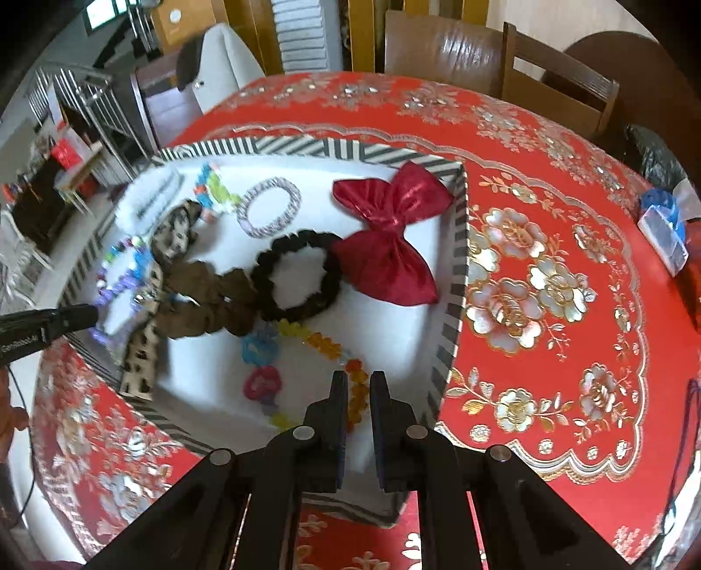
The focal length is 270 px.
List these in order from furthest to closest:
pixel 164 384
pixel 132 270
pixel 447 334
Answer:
pixel 132 270 → pixel 164 384 → pixel 447 334

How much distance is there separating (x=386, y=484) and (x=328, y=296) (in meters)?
0.11

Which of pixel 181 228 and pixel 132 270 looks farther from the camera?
pixel 132 270

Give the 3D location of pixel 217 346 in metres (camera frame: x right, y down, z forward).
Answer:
(-0.087, 0.022, 0.157)

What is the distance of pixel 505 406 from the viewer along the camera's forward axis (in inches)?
5.40

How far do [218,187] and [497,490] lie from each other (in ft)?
0.92

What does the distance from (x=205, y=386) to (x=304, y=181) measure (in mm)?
178

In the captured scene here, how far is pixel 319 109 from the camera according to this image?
280 millimetres

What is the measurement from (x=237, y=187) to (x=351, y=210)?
114mm

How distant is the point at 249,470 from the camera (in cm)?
6.6

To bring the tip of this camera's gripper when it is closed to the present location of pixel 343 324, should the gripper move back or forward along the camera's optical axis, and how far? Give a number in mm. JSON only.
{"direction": "forward", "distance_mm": 30}

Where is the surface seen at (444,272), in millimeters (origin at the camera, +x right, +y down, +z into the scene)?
(56, -24, 159)

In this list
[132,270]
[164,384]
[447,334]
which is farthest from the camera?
[132,270]

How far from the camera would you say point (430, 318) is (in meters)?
0.16

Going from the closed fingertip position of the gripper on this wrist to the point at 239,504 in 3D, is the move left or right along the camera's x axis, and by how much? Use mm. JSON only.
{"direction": "left", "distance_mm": 34}

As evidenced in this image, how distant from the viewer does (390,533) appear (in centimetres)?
11.2

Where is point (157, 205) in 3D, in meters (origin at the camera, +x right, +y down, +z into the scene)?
(-0.195, -0.106, 0.202)

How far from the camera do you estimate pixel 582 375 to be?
0.14m

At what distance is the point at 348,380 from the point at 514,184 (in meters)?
0.24

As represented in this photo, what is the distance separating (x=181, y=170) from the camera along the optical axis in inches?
9.28

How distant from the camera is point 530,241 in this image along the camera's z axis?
0.603 ft

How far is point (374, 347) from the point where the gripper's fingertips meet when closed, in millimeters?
30

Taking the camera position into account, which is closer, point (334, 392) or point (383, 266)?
point (334, 392)

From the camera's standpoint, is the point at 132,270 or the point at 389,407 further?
the point at 132,270

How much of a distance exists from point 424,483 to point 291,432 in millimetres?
43

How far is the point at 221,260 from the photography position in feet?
0.60

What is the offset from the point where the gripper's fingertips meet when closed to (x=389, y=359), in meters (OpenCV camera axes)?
(0.019, -0.010, 0.020)
